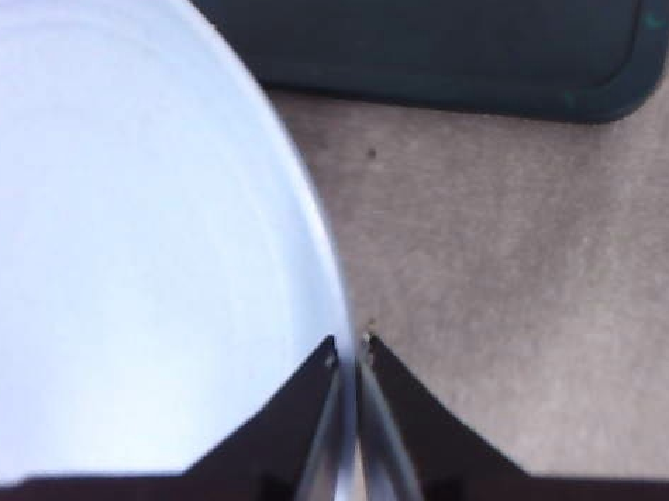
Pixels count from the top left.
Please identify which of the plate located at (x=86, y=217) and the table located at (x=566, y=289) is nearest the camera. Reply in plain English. Looking at the plate located at (x=86, y=217) and the table located at (x=566, y=289), the camera sits closer to the plate.
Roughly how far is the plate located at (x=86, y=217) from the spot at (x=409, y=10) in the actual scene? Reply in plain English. The spot at (x=409, y=10) lies at a distance from the plate located at (x=86, y=217) of about 17.3 cm.
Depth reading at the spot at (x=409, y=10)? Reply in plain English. The spot at (x=409, y=10) lies at roughly 27.4 cm from the camera.
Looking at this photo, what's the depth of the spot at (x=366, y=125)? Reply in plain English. The spot at (x=366, y=125) lies at roughly 27.9 cm from the camera.
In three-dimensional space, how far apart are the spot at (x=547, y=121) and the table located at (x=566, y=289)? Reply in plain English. Between the spot at (x=547, y=121) and the table located at (x=566, y=289), the distance is 6.7 cm.
